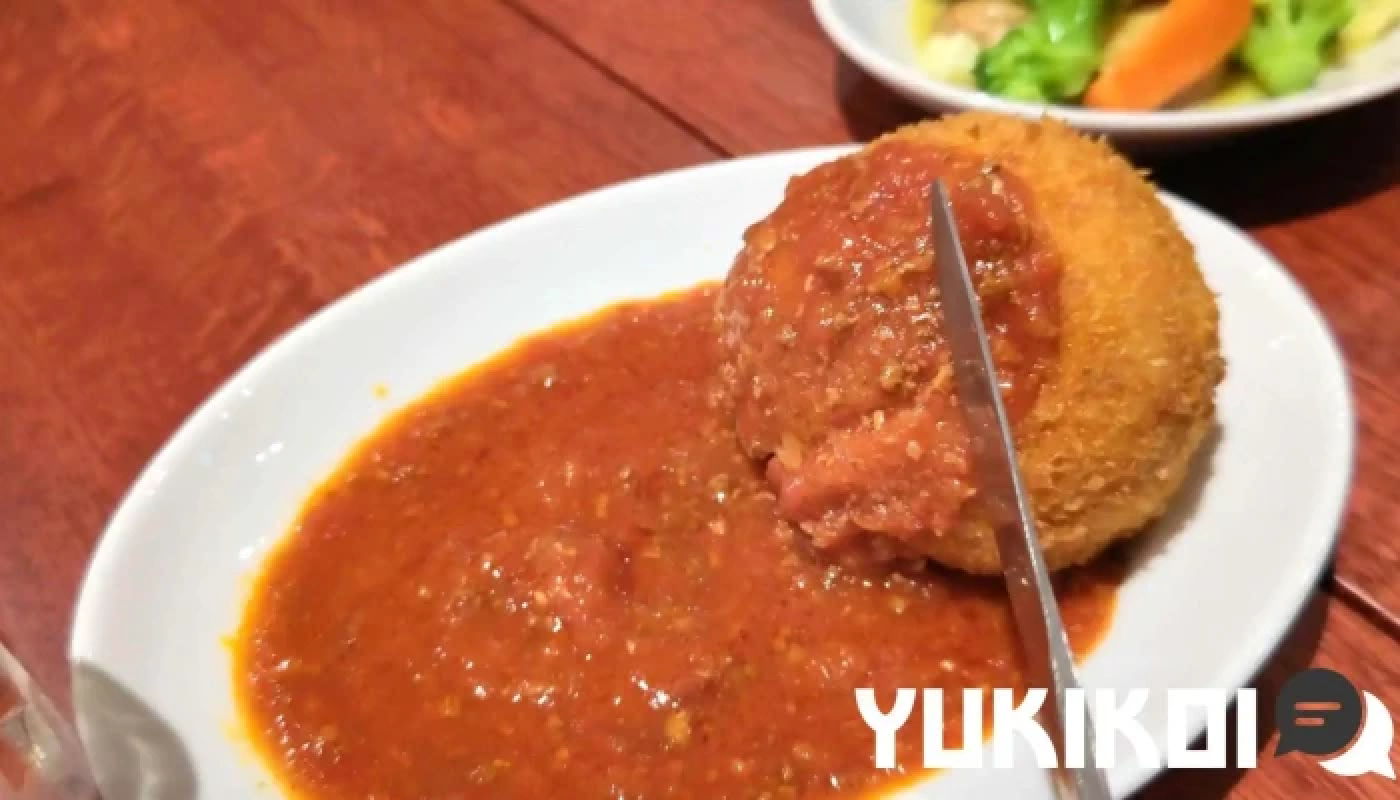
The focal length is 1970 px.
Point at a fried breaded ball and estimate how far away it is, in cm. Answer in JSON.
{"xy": [1043, 321], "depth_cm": 35.1}
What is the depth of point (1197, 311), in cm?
35.8
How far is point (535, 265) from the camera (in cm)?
43.8
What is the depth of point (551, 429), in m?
0.41
